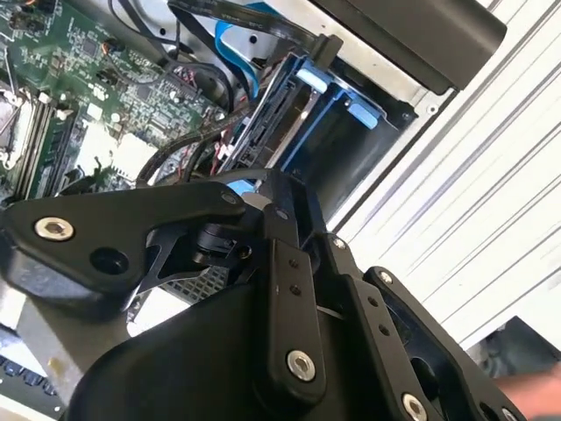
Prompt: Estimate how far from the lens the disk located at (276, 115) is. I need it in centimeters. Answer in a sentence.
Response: From where the picture was taken, the disk located at (276, 115) is about 18.9 cm away.

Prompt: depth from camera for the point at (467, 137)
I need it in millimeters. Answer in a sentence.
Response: Along the camera's viewing axis, the point at (467, 137) is 321 mm out.

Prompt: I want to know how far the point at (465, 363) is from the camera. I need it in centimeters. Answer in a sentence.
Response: The depth of the point at (465, 363) is 9.1 cm.

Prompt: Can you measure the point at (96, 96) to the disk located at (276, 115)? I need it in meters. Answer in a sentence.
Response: The actual distance between the point at (96, 96) and the disk located at (276, 115) is close to 0.232 m.

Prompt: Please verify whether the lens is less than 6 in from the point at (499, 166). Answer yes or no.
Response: no

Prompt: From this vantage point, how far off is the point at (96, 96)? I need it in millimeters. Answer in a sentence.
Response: Measured from the camera, the point at (96, 96) is 331 mm away.

